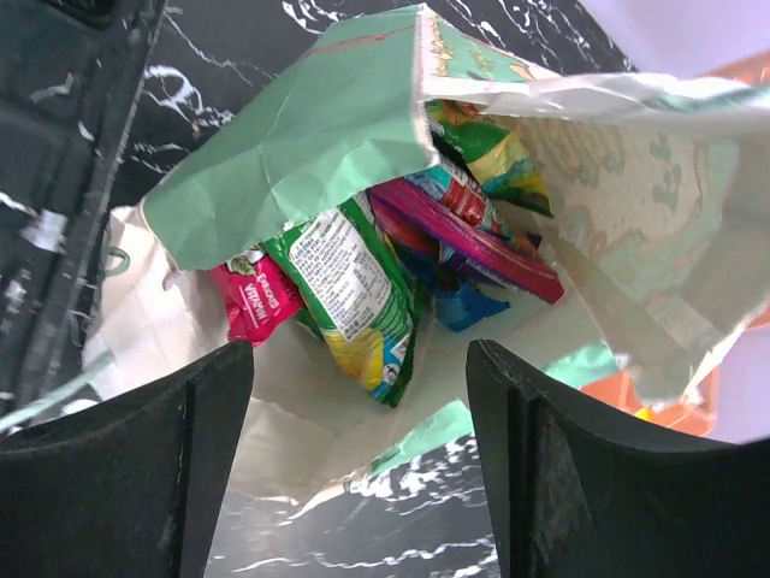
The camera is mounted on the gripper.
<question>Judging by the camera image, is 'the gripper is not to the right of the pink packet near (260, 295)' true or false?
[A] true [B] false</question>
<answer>[B] false</answer>
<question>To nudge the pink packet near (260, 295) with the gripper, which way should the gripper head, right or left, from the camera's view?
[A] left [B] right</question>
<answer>[A] left</answer>
